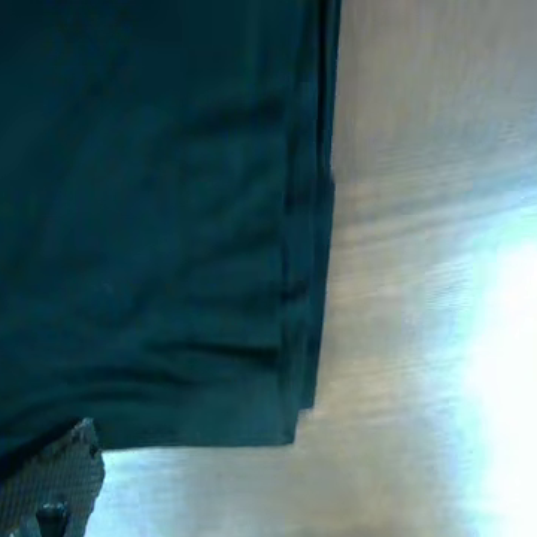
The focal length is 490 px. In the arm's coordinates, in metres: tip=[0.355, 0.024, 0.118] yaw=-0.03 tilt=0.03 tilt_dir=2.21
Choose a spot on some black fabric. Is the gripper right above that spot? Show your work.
Black fabric: pixel (93, 185)
Where the gripper would land: (333, 225)
Error right in the picture ≈ -0.110 m
Error up in the picture ≈ 0.017 m
Picture right, in the arm's axes = (cos(yaw), sin(yaw)) = (cos(-0.03), sin(-0.03)) = (1.000, -0.030)
Picture up, in the arm's axes = (-sin(yaw), cos(yaw)) = (0.030, 1.000)
Move = error right × picture right + error up × picture up = -0.110 × (1.000, -0.030) + 0.017 × (0.030, 1.000) = (-0.109, 0.020) m
Target = tip + move = (0.355, 0.024) + (-0.109, 0.020) = (0.246, 0.044) m
Length of the move = √((-0.109)² + 0.020²) = 0.111 m
Lined up (within 0.02 m)? 0.111 ≥ 0.02, so no
